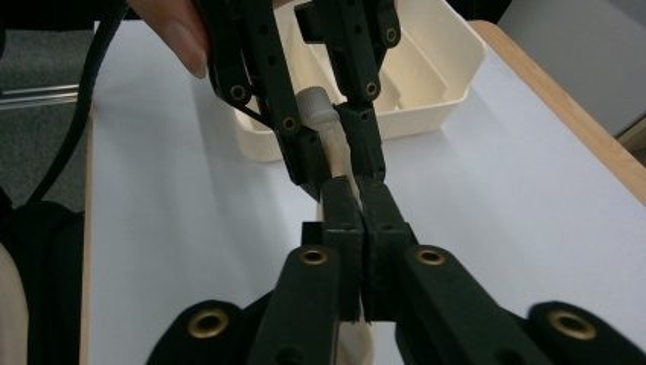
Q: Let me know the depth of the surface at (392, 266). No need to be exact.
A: Its depth is about 8 cm.
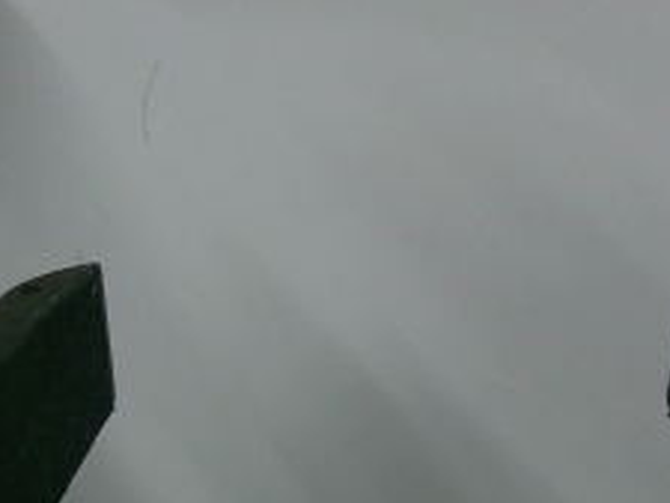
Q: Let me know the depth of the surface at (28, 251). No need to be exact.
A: Its depth is about 16 cm.
